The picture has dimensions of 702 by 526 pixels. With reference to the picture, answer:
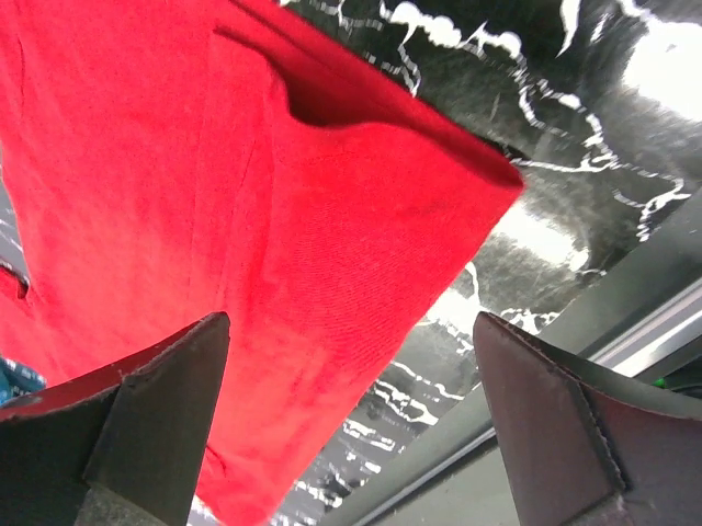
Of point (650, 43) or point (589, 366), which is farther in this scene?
point (650, 43)

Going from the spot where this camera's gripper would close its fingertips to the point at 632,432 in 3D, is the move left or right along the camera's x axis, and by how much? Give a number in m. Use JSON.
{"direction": "right", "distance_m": 0.044}

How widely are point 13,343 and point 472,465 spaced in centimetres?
55.7

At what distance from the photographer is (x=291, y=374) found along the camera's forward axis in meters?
0.336

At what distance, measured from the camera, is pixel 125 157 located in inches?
10.78

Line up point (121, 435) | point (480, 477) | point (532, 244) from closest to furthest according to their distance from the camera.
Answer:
1. point (121, 435)
2. point (532, 244)
3. point (480, 477)

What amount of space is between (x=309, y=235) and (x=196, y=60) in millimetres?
106

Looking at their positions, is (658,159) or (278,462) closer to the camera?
(658,159)

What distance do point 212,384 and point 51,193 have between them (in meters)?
0.288

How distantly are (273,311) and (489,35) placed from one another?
0.686 ft

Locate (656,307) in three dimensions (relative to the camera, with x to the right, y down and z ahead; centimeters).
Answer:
(14.6, 1.9, 20.6)

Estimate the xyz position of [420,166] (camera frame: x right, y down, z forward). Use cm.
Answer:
(3.0, -4.8, 20.1)

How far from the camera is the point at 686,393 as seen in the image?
0.654 ft

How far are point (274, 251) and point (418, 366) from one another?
12.1cm

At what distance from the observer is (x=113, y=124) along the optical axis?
26.1 cm

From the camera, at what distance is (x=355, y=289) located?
0.256 meters

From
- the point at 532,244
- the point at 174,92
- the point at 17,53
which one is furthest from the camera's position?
the point at 17,53

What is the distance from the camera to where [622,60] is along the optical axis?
0.505 feet

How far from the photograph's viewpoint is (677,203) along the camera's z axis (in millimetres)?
174

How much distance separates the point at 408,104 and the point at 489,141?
0.039 m

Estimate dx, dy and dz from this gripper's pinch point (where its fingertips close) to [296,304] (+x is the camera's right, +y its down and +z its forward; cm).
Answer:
(-3.7, 0.4, 13.4)

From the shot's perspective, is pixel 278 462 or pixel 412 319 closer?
pixel 412 319

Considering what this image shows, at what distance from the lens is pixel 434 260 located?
227mm

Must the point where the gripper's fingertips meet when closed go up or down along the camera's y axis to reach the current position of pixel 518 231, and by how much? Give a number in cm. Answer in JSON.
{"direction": "up", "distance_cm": 3.7}

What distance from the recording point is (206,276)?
1.014 feet

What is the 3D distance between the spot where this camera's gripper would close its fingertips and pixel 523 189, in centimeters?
10.5

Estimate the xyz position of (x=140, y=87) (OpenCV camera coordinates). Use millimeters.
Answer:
(-120, -101, 238)
